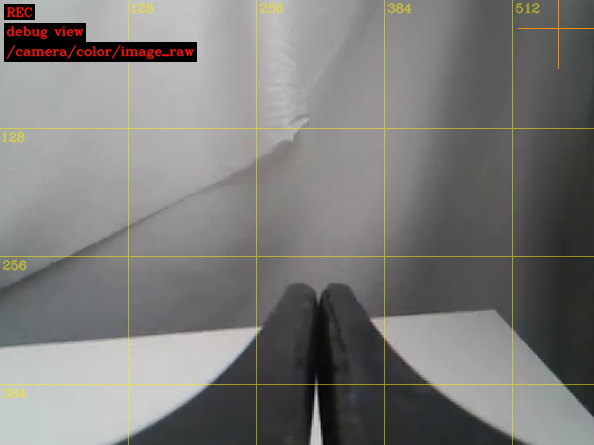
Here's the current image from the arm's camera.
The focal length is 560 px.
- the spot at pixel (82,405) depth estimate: 58.8 cm
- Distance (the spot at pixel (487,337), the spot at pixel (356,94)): 42.0 cm
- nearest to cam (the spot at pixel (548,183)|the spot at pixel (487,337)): the spot at pixel (487,337)
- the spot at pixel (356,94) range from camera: 87.7 cm
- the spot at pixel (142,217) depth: 90.6 cm
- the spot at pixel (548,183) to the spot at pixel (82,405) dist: 78.1 cm
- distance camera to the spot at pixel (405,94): 88.4 cm
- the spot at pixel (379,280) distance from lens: 97.0 cm
